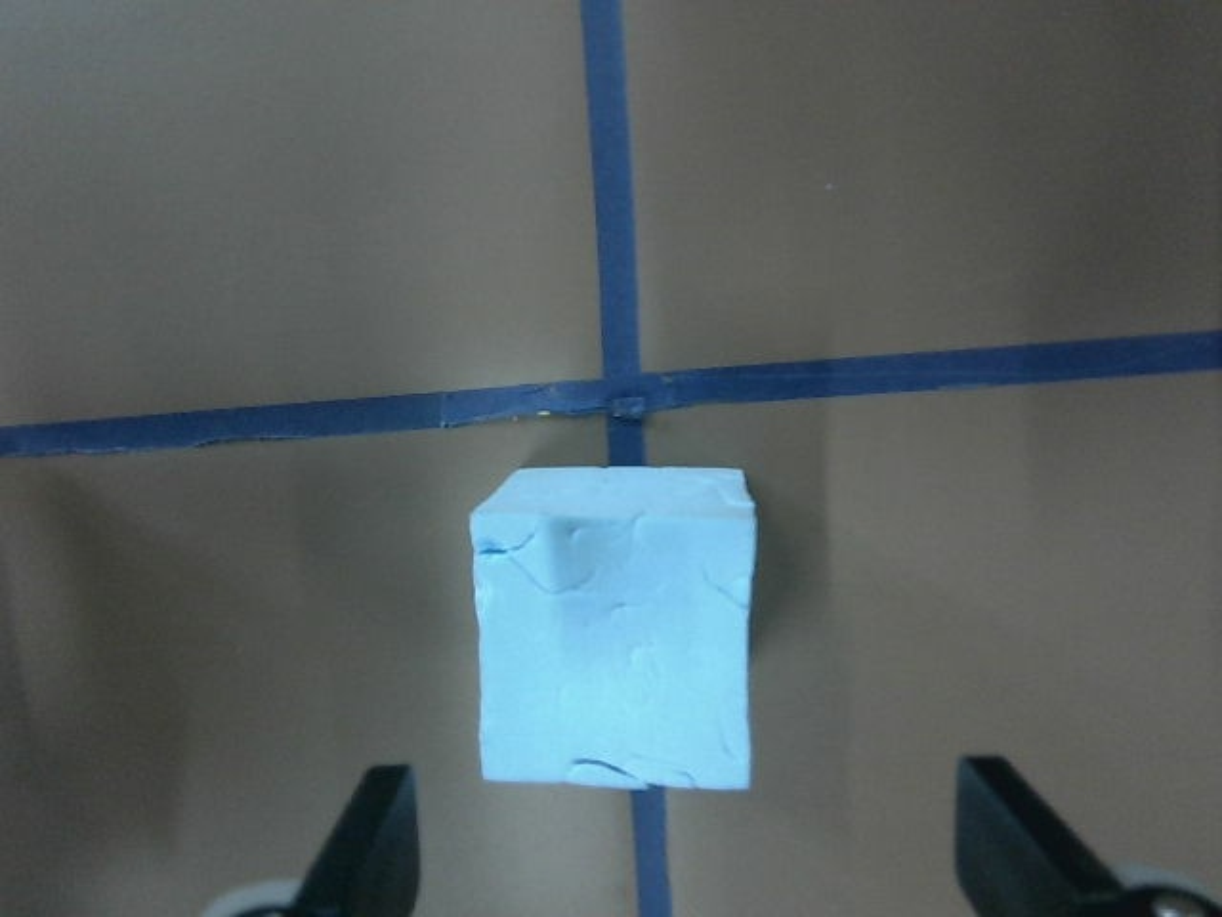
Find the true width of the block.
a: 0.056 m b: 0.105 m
a

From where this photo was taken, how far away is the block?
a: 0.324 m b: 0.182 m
b

